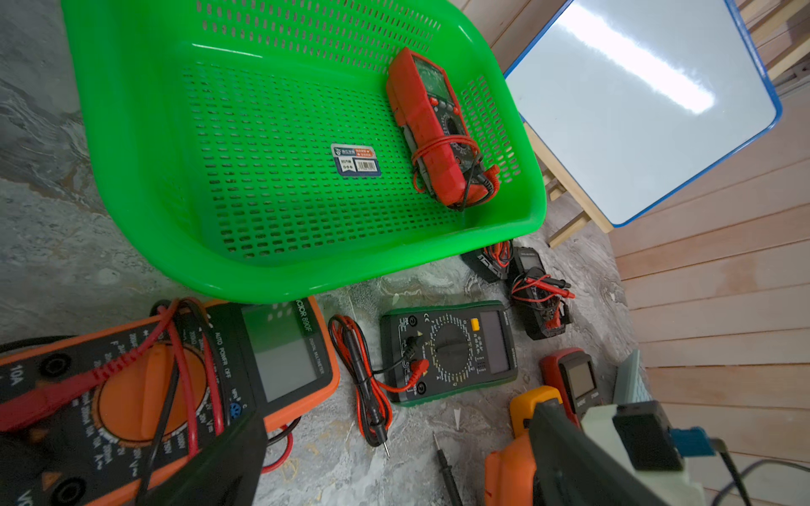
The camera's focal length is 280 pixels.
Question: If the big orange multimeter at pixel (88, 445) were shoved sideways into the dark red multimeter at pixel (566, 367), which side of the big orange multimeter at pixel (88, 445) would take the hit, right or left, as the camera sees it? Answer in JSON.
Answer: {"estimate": "right"}

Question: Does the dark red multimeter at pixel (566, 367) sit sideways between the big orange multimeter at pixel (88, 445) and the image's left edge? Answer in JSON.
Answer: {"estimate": "no"}

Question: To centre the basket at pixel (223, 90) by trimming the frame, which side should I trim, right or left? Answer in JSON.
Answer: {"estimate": "right"}

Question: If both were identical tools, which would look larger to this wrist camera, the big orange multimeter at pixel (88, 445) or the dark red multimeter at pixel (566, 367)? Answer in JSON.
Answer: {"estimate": "the big orange multimeter"}

